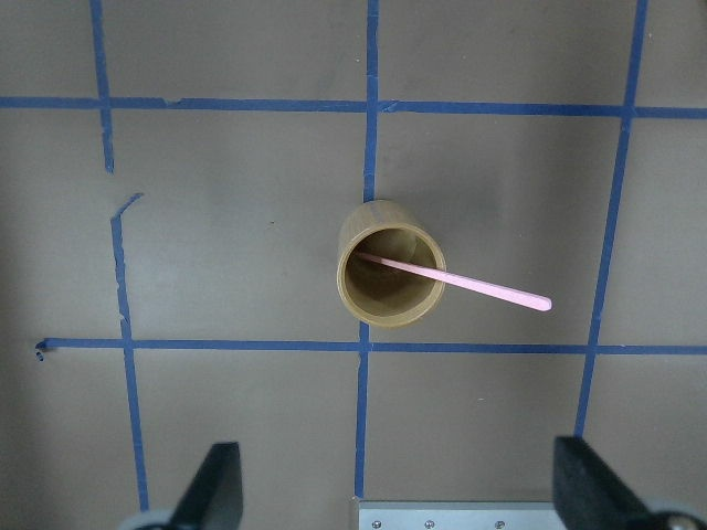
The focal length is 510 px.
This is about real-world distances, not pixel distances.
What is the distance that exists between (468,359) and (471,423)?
77mm

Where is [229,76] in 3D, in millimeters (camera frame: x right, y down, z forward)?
(-119, -168, 464)

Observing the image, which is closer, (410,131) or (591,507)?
(591,507)

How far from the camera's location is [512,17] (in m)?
0.45

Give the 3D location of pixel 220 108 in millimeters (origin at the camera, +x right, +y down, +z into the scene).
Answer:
(-129, -141, 471)

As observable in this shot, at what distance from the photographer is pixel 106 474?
0.57 metres

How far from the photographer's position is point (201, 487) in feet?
0.39

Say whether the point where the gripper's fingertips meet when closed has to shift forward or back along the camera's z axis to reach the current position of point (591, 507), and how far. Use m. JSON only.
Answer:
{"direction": "back", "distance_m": 0.037}

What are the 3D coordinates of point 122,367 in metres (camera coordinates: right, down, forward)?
(-0.251, 0.111, 0.537)

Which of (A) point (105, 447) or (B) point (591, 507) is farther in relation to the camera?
(A) point (105, 447)

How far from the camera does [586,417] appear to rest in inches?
22.05

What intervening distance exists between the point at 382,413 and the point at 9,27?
1.688 ft

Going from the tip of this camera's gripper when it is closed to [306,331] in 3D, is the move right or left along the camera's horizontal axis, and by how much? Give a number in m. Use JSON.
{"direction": "left", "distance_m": 0.066}

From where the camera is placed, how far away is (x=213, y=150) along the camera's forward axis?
48.1 cm

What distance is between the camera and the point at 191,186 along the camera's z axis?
0.49 metres

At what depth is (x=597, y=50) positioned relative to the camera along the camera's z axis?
46.2cm

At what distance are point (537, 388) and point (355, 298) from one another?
0.26 metres

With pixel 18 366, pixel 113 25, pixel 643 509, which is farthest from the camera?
pixel 18 366

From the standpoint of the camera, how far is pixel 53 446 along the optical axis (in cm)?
56.2

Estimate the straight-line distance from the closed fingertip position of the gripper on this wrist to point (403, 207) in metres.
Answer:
0.36

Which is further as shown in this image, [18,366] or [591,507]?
[18,366]

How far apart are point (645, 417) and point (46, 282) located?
0.65 m

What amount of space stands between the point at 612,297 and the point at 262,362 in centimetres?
36.9

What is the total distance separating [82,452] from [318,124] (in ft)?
1.45

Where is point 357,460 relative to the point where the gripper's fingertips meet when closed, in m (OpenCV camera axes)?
(-0.014, 0.163, 0.411)

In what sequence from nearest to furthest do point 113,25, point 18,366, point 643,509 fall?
point 643,509, point 113,25, point 18,366

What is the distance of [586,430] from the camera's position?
1.850ft
